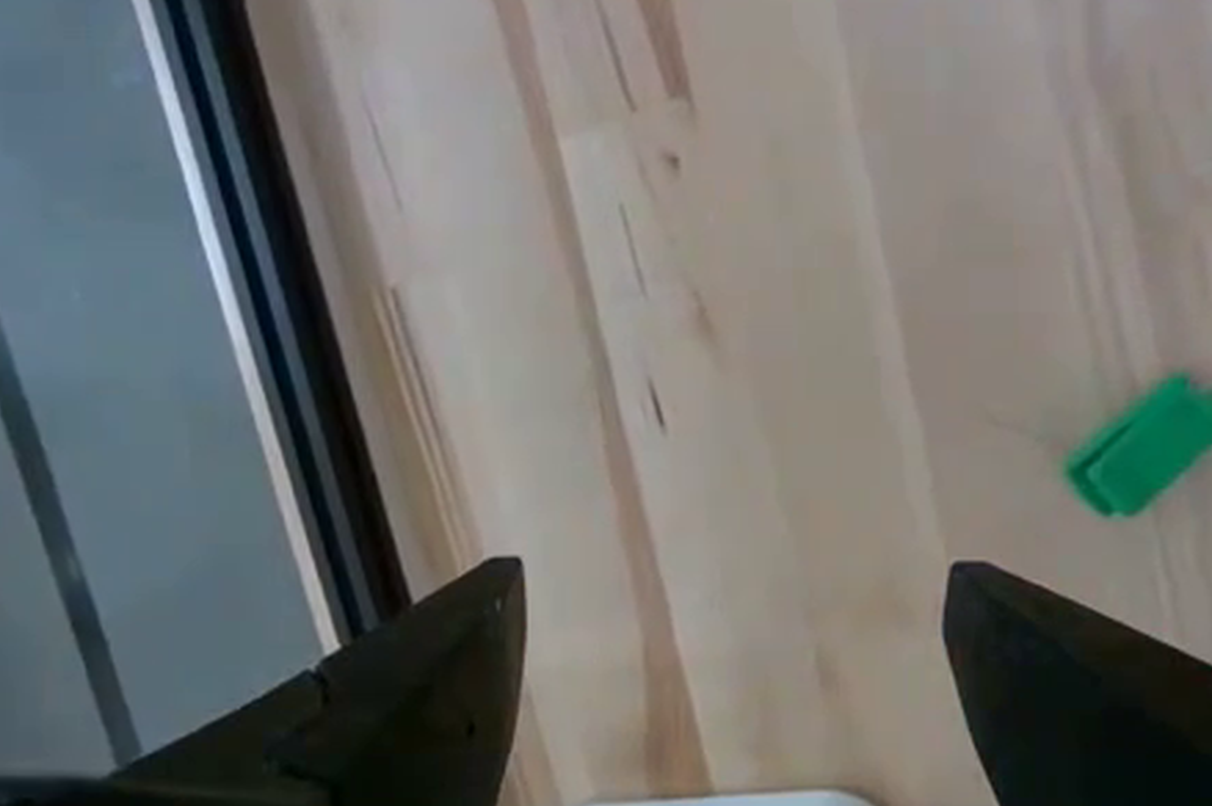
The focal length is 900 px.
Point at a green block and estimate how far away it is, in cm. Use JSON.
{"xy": [1136, 456], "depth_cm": 22.0}
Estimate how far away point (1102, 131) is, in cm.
22.5
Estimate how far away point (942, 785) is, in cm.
27.2
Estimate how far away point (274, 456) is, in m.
0.300
